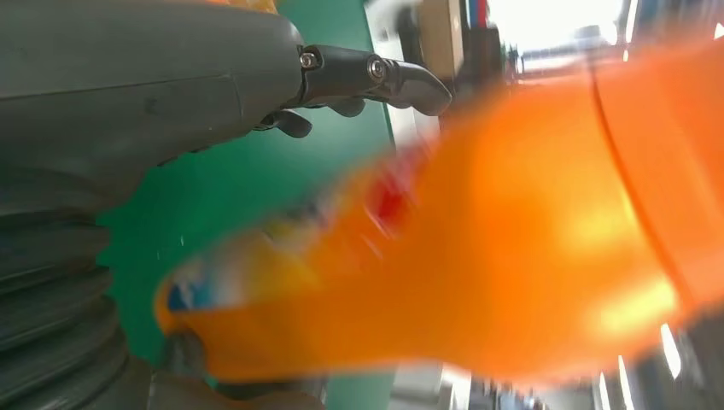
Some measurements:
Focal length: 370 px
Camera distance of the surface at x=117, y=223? 0.273 metres
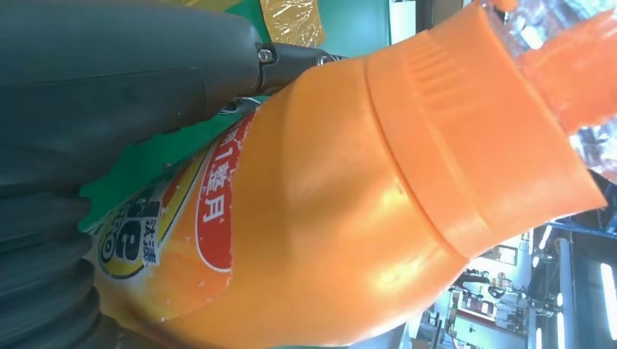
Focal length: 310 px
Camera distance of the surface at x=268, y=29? 0.347 metres
